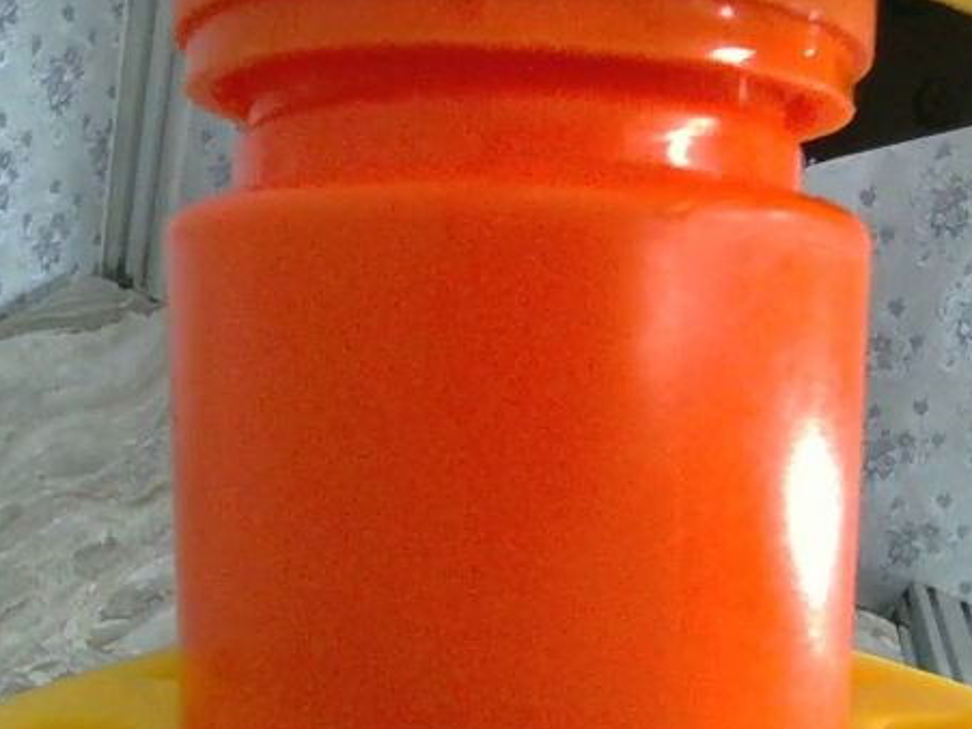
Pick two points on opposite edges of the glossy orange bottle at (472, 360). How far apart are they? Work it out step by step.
Real size ≈ 4.6 cm
Edge pixels: (173, 360), (863, 360)
Apparent size = 863 - 173 = 690 px
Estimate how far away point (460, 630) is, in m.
0.048
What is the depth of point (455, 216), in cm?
4.6
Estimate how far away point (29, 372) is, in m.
0.572
